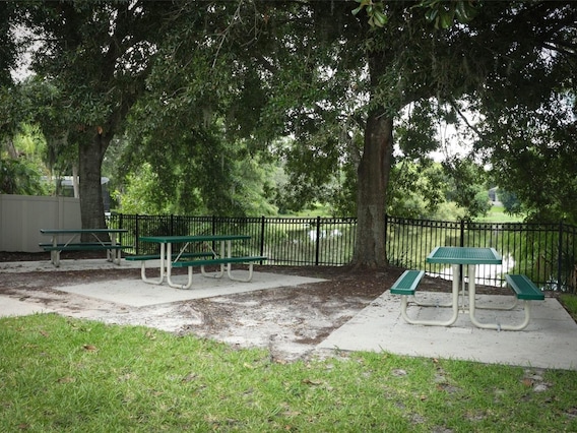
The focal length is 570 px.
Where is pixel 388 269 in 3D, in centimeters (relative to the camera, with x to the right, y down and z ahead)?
(223, 119, 1275)

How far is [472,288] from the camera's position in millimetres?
6739

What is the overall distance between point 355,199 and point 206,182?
200 inches

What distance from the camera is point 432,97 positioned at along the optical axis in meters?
13.4

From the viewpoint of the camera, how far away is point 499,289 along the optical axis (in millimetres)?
11034

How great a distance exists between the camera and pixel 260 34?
35.8 feet

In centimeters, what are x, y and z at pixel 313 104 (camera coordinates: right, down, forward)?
(42, -191, 974)

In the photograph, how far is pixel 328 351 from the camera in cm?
553

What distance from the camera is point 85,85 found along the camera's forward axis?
39.6 feet

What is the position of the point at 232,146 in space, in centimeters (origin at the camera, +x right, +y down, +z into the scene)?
(-198, -245, 2017)

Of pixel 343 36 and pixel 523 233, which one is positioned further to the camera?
pixel 523 233

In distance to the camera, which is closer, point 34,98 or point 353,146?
point 34,98

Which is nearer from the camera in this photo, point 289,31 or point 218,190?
point 289,31

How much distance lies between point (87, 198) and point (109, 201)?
29159mm

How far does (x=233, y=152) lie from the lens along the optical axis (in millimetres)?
19748

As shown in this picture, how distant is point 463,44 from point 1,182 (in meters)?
15.6

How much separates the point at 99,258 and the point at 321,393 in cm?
1228

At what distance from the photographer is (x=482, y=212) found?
54.1ft

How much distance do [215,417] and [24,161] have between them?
2476 centimetres

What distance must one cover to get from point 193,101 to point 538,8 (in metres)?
6.70

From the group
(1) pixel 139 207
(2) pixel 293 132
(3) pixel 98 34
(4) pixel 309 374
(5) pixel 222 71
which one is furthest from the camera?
(1) pixel 139 207

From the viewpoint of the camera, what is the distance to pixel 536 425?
3.73 meters

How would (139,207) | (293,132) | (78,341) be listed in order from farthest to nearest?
(139,207)
(293,132)
(78,341)
